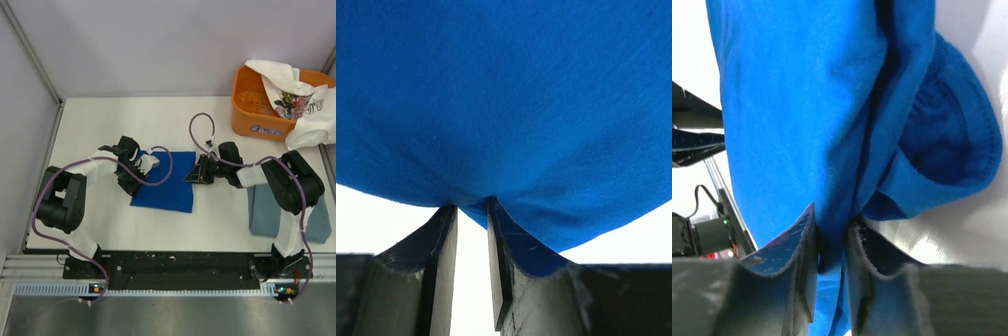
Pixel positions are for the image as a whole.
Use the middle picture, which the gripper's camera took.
How far would my fingertips travel in a straight line to get to the blue hem near 473,101? Measure in cm. Leave out the unit. 6.1
